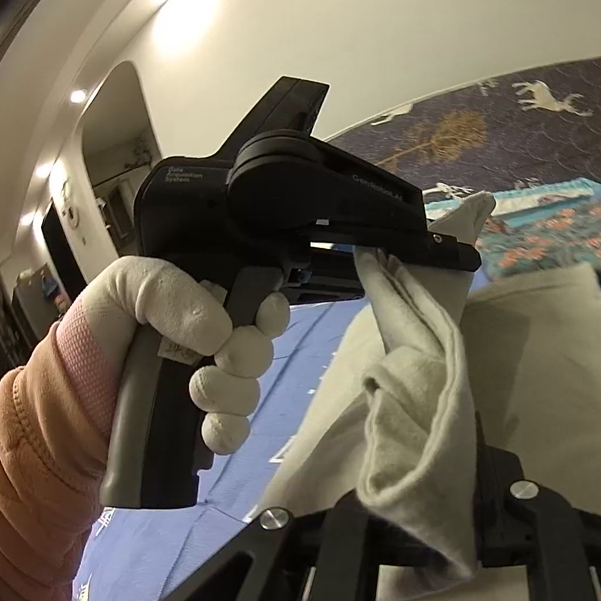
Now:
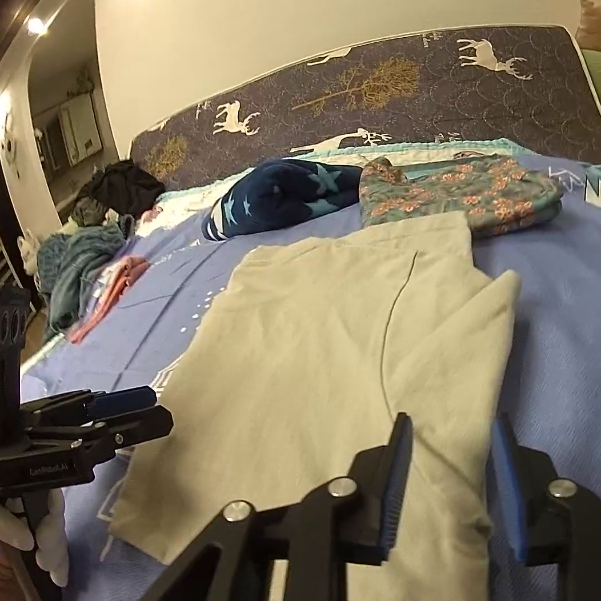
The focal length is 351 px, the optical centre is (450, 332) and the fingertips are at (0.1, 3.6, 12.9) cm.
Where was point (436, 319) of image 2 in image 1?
[598, 365]
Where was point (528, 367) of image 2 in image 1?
out of view
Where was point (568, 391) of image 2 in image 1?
out of view
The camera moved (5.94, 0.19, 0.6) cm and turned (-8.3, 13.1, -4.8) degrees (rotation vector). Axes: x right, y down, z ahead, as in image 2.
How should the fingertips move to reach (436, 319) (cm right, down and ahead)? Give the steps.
Same point in image 1: (598, 365)
Lens distortion: too large to triangulate
Estimated depth ≈ 22.2 cm
Right of the camera = (x − centre x) × depth ÷ focal length = (436 − 450) × 22.2 ÷ 351 = -0.9 cm
Down from the camera = (y − centre y) × depth ÷ focal length = (319 − 332) × 22.2 ÷ 351 = -0.8 cm
From the fingertips = (right, down, depth) − fingertips = (-0.9, -0.8, 22.2) − (0.1, 3.6, 12.9) = (-1.0, -4.4, 9.3) cm
Between the fingers? no
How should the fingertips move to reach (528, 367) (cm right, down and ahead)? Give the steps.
Same point in image 1: out of view, so can't triangulate
Estimated depth ≈ 21.1 cm
Right of the camera = (x − centre x) × depth ÷ focal length = (528 − 450) × 21.1 ÷ 351 = 4.7 cm
Down from the camera = (y − centre y) × depth ÷ focal length = (367 − 332) × 21.1 ÷ 351 = 2.1 cm
From the fingertips = (right, down, depth) − fingertips = (4.7, 2.1, 21.1) − (0.1, 3.6, 12.9) = (4.6, -1.5, 8.2) cm
Between the fingers? no
